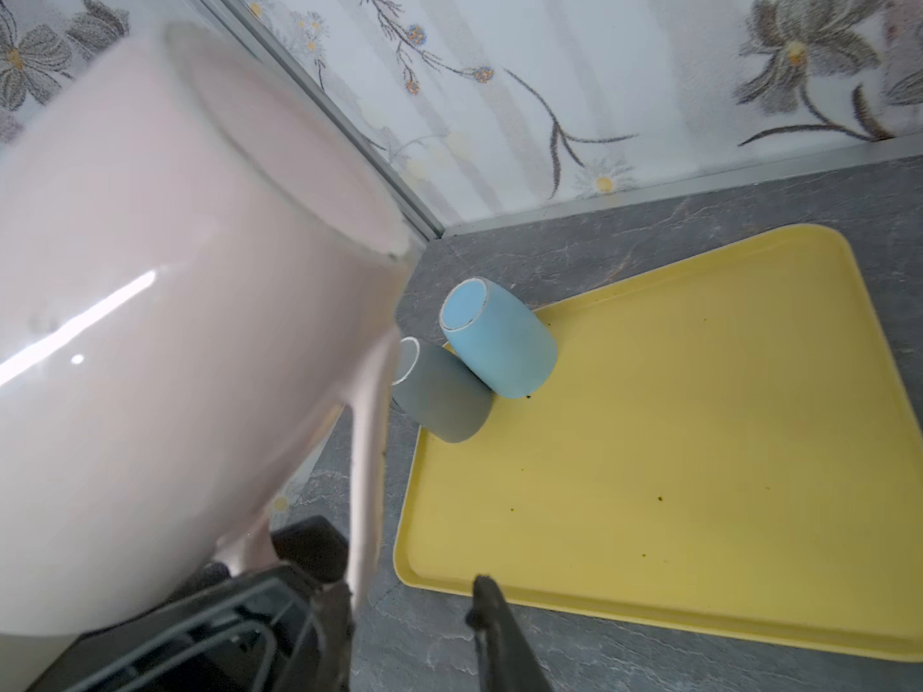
The width of the light blue mug at [502, 343] is 2.9 in.
The length of the light blue mug at [502, 343] is about 4.8 in.
Weighing the pale pink ceramic mug at [149, 329] against the yellow tray for camera distance, the nearer is the pale pink ceramic mug.
As the crow flies, the pale pink ceramic mug at [149, 329] to the light blue mug at [502, 343] is 14.1 in.
